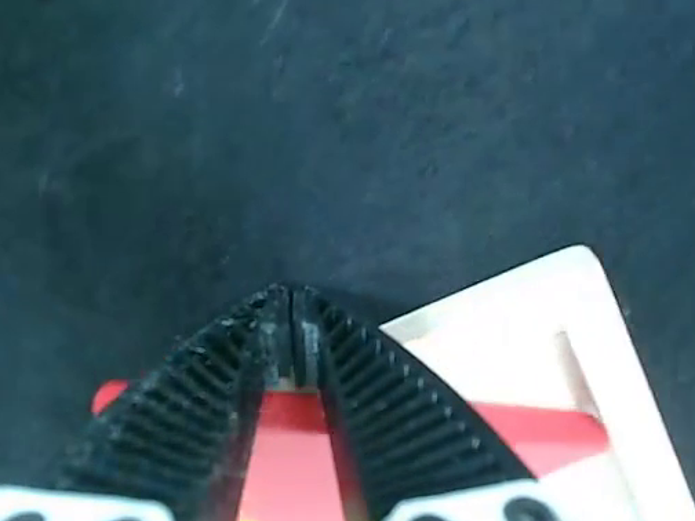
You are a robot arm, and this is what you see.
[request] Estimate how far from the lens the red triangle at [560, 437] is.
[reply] I'd say 13.5 centimeters.
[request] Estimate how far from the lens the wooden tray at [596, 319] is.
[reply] I'd say 12.8 centimeters.
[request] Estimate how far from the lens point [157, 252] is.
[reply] I'd say 12.2 centimeters.
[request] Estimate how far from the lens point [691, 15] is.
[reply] I'd say 10.5 centimeters.
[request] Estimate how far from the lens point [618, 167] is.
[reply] I'd say 11.7 centimeters.
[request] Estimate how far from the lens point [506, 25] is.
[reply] I'd say 10.6 centimeters.
